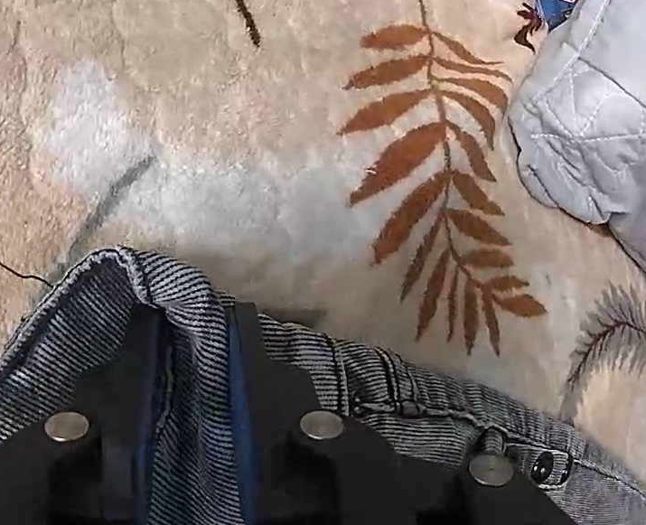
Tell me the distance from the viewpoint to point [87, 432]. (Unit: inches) Approximately 2.9 inches.
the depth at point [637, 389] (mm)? Approximately 356 millimeters.
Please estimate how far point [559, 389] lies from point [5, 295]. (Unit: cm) Approximately 26.2 centimeters.
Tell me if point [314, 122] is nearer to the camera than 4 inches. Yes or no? No.
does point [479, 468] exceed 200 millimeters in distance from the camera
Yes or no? No.
